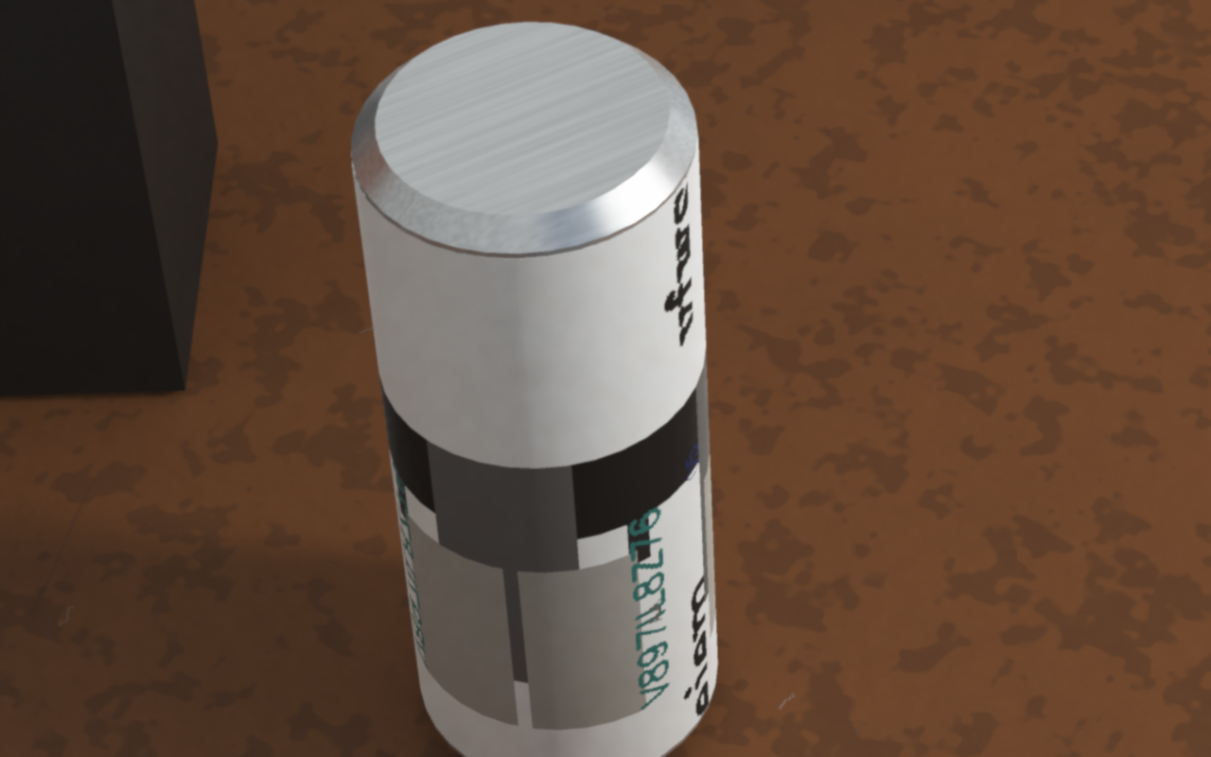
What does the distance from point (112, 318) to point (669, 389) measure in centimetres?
15.8

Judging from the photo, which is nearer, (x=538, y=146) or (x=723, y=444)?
(x=538, y=146)

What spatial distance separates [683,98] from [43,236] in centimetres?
16.5

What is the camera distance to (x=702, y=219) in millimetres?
709

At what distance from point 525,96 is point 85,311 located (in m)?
0.160

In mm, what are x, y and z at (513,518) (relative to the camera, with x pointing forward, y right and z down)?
(554, -15, 22)

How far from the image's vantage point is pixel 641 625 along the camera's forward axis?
0.578 m

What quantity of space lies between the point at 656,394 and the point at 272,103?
22.1cm

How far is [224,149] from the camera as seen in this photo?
0.732 meters

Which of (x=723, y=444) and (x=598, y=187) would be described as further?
(x=723, y=444)

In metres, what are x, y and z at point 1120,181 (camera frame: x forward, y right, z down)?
(0.711, 0.105, -0.040)

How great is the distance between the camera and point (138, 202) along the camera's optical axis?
0.643 m

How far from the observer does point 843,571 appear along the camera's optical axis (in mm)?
640

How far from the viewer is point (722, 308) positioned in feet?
2.265

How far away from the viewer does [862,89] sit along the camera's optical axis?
0.736 metres

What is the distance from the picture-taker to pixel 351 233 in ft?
2.334

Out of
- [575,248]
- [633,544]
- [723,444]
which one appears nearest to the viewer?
[575,248]

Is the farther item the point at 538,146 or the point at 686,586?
the point at 686,586

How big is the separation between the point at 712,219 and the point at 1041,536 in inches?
4.24

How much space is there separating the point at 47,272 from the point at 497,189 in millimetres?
165

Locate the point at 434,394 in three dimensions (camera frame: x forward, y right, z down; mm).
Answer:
(541, -27, 2)

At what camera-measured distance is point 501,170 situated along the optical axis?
520 millimetres

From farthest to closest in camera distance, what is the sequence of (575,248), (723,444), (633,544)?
1. (723,444)
2. (633,544)
3. (575,248)
